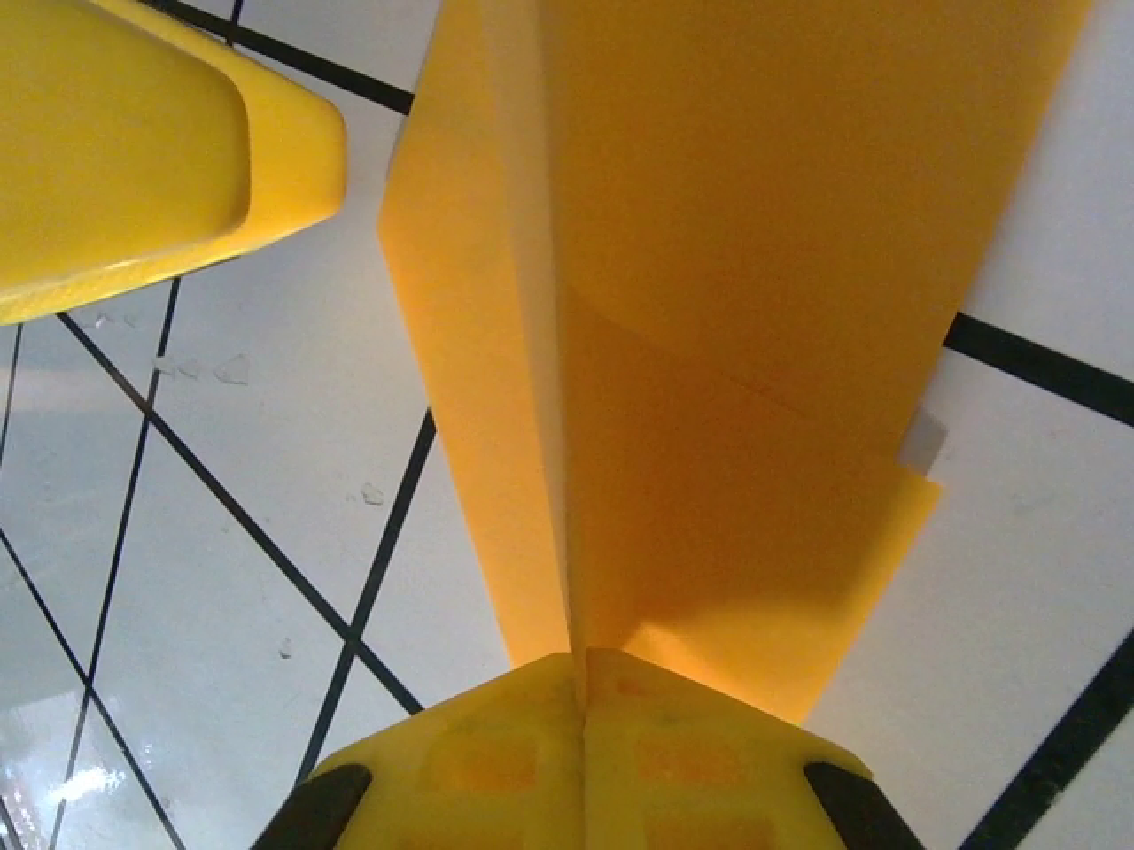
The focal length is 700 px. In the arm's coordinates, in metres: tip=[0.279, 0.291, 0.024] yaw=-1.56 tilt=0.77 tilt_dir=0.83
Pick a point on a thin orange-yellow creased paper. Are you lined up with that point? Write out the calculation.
Thin orange-yellow creased paper: pixel (686, 231)
Spot straight below the gripper: (627, 668)
Gap right in the picture ~ 0.013 m
Gap up in the picture ~ 0.062 m
Picture right, in the arm's axes = (cos(yaw), sin(yaw)) = (cos(-1.56), sin(-1.56)) = (0.011, -1.000)
Picture up, in the arm's axes = (-sin(yaw), cos(yaw)) = (1.000, 0.011)
Move = gap right * picture right + gap up * picture up = 0.013 * (0.011, -1.000) + 0.062 * (1.000, 0.011) = (0.062, -0.012) m
New position = tip + move = (0.279, 0.291) + (0.062, -0.012) = (0.341, 0.279) m
Length of the move = sqrt(0.062**2 + (-0.012)**2) = 0.063 m
Lined up (within 0.02 m)? 0.063 >= 0.02, so no
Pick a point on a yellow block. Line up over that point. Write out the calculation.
Yellow block: pixel (160, 154)
Spot straight below the gripper: (627, 668)
Gap right in the picture ~ -0.012 m
Gap up in the picture ~ 0.060 m
Picture right, in the arm's axes = (cos(yaw), sin(yaw)) = (cos(-1.56), sin(-1.56)) = (0.011, -1.000)
Picture up, in the arm's axes = (-sin(yaw), cos(yaw)) = (1.000, 0.011)
Move = gap right * picture right + gap up * picture up = -0.012 * (0.011, -1.000) + 0.060 * (1.000, 0.011) = (0.060, 0.013) m
New position = tip + move = (0.279, 0.291) + (0.060, 0.013) = (0.339, 0.304) m
Length of the move = sqrt(0.060**2 + 0.013**2) = 0.061 m
Lined up before the move (within 0.02 m)? 0.061 >= 0.02, so no
